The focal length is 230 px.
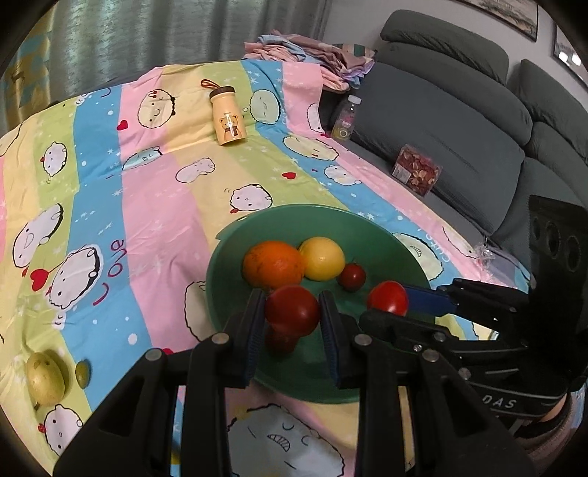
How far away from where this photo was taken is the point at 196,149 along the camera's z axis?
44.6cm

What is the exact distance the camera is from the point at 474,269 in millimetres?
361

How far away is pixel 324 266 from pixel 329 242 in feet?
0.093

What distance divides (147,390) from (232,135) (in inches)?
19.63

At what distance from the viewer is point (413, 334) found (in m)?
0.101

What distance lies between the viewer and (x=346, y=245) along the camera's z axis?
0.273 meters

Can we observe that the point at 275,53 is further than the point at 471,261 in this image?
Yes

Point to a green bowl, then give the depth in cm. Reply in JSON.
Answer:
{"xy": [228, 264], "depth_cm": 20.2}

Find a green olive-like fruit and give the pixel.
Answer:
(83,374)

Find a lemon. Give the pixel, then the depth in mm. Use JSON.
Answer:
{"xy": [322, 257], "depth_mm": 247}

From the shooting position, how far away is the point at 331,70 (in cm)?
55.3

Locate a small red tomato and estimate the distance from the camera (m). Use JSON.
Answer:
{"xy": [352, 276], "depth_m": 0.258}

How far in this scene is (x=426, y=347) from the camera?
0.293 ft

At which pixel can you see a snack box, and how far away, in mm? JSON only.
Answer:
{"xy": [417, 172], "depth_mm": 519}

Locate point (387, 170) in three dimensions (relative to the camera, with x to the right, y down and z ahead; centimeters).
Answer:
(27.2, -20.4, 60.3)

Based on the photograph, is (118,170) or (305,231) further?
(118,170)

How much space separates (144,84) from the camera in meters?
0.329

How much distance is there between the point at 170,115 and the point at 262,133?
0.841 ft

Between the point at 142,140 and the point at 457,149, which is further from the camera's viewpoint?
the point at 457,149

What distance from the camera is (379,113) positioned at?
0.597 meters

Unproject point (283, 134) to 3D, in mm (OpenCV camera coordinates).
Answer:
(-32, -302, 595)

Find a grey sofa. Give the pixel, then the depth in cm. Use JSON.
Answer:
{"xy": [459, 121], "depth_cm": 48.3}

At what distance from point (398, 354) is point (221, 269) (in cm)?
15.8
